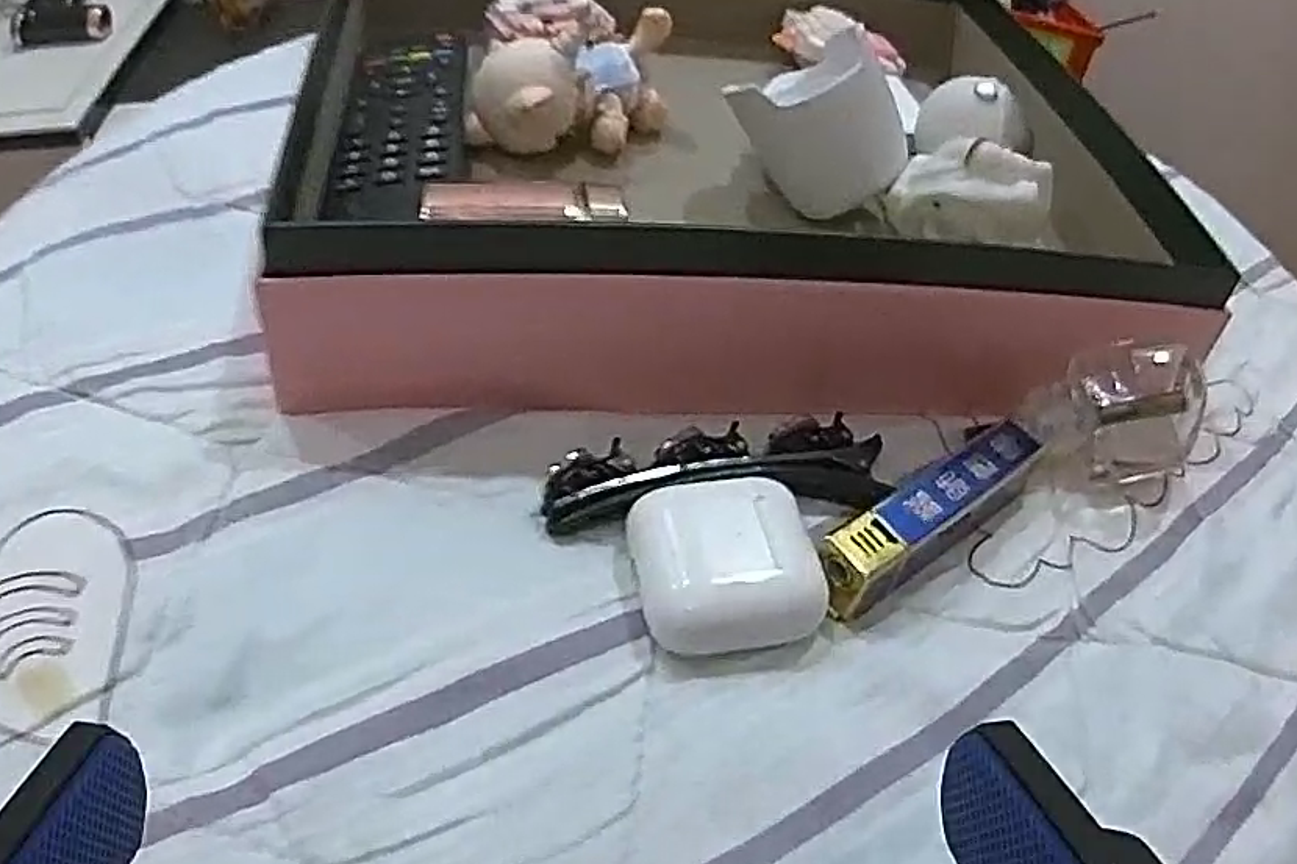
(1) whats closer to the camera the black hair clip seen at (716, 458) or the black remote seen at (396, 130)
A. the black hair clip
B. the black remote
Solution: A.
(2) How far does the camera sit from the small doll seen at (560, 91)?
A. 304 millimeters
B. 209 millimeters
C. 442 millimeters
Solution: A.
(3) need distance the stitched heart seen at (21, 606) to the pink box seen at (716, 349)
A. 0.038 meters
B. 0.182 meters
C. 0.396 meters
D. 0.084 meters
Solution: B.
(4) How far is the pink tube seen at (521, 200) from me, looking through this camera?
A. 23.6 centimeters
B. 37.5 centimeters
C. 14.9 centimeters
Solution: A.
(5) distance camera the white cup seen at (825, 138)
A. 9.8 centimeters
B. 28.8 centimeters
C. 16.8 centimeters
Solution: B.
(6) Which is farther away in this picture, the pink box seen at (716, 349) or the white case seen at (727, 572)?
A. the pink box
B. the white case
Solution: A.
